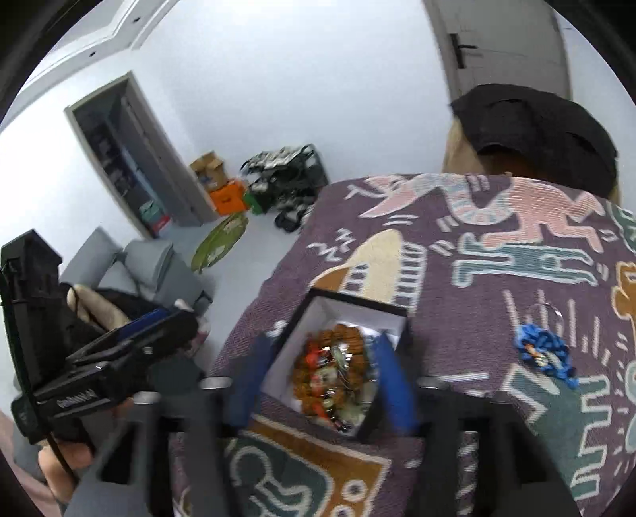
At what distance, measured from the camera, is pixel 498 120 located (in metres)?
0.357

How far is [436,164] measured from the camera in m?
1.439

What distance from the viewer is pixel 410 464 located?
15.1cm

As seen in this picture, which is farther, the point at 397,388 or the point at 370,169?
the point at 370,169

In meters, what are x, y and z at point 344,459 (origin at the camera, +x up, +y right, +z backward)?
(-0.165, 0.020, -0.172)

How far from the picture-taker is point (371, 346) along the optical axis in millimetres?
219

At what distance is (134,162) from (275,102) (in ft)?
6.729

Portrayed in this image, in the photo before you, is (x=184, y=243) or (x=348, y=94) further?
(x=184, y=243)

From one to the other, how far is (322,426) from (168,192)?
3034mm

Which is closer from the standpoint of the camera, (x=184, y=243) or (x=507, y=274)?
(x=507, y=274)

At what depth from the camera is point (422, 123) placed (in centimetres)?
124.8

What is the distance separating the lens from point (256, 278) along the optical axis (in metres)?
1.585

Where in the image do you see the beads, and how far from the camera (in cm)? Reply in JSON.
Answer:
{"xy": [334, 370], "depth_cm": 21.2}

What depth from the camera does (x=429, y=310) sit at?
0.248m

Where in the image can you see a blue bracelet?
(545, 354)

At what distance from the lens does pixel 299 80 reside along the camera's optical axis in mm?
1278

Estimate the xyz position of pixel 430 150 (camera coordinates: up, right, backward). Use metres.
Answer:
(0.827, 0.728, -1.375)

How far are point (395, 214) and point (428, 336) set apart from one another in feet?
0.719

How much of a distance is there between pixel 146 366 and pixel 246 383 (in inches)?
2.40

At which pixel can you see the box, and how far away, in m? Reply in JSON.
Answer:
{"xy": [358, 300], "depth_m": 0.223}
